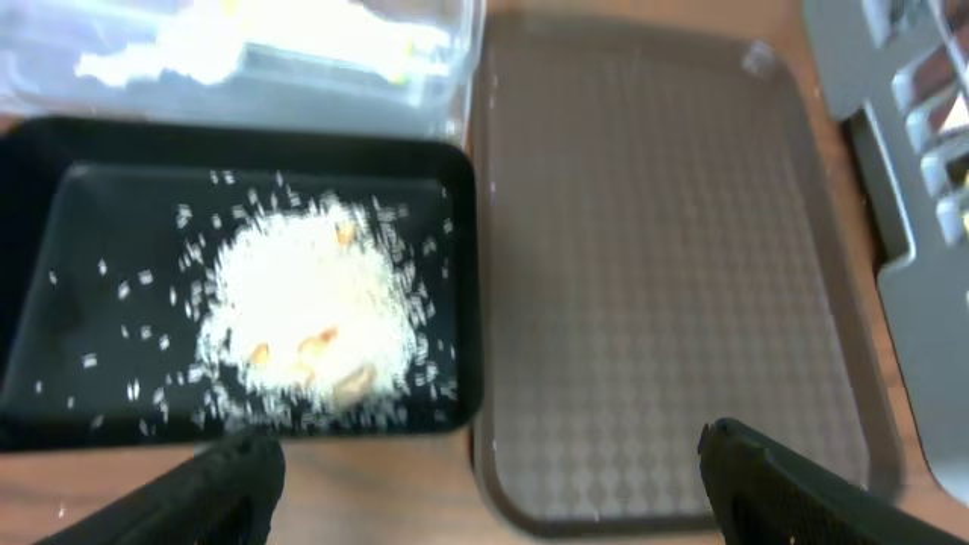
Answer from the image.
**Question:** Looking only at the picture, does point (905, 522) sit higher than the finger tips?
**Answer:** No.

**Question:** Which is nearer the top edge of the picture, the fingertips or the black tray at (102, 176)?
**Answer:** The black tray at (102, 176).

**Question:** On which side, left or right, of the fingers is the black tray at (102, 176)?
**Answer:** Left.

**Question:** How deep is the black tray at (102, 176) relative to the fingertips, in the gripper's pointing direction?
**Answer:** 23.6 cm.

